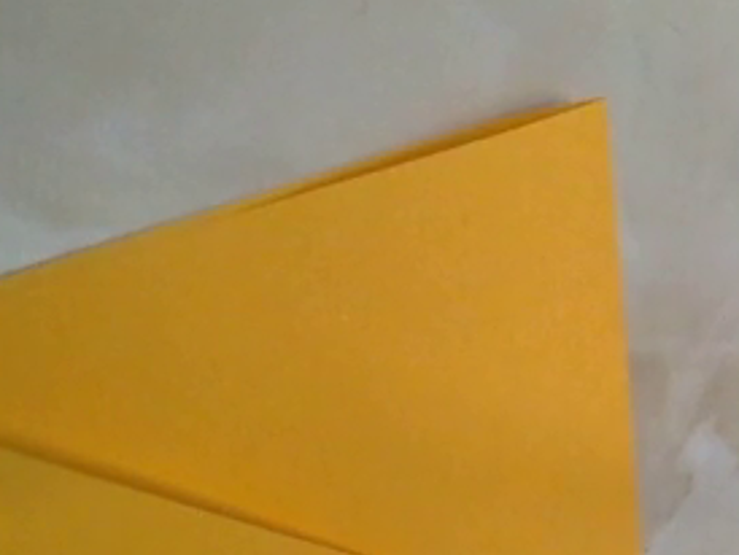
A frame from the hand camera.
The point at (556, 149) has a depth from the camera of 90 millimeters.
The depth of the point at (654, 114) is 100 millimeters.
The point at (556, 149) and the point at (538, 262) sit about 10 millimeters from each other.
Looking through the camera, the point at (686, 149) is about 104 millimeters away.
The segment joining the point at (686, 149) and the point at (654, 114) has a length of 6 millimeters.
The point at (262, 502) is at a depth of 74 millimeters.
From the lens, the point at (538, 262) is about 89 millimeters away.
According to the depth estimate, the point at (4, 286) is 63 millimeters from the camera.
